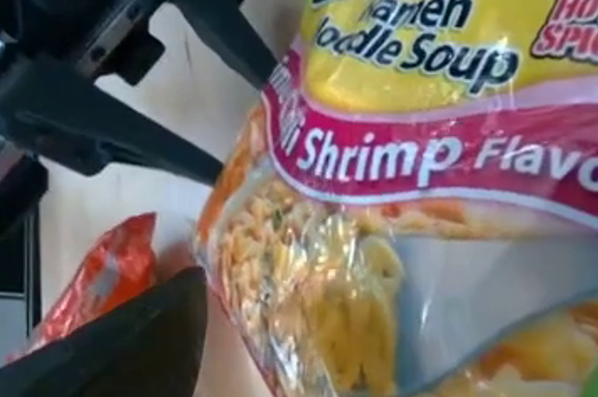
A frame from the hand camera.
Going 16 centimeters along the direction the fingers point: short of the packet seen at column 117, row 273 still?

no

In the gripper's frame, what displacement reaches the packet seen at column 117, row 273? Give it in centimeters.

9.4 left / 4.9 down / 9.5 forward

